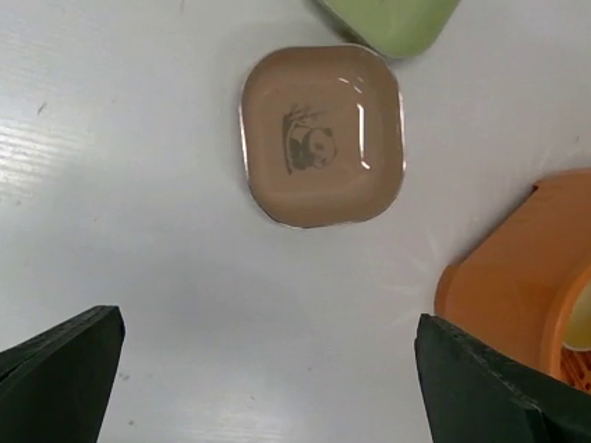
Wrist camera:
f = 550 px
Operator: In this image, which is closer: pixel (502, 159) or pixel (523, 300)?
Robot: That would be pixel (523, 300).
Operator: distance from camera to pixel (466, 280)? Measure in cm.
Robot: Depth: 50.0 cm.
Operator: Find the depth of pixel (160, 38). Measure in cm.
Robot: About 42.1 cm from the camera.
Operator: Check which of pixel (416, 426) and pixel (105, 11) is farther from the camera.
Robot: The more distant is pixel (416, 426).
